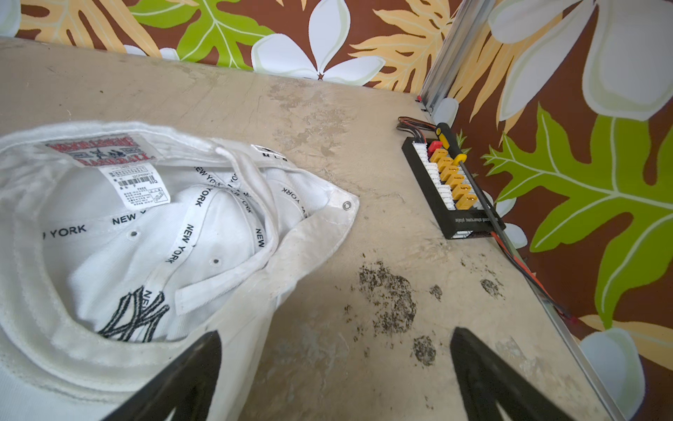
Input: Exercise: find the lateral displacement from the fingertips to the black charging board near <452, 185>. Answer in centimetres.
Output: right by 13.4
Input: In image terms, is the white New York cap near <127, 237> left of the end effector?
Output: yes
Input: What forward advance puts the fingertips level with the white New York cap near <127, 237> in centimetres? Leave out the unit.
Output: 7.8
Input: Given the gripper's current pointing direction, how far ahead of the fingertips is the black charging board near <452, 185> in centimetres? Leave out the unit.
Output: 19.6
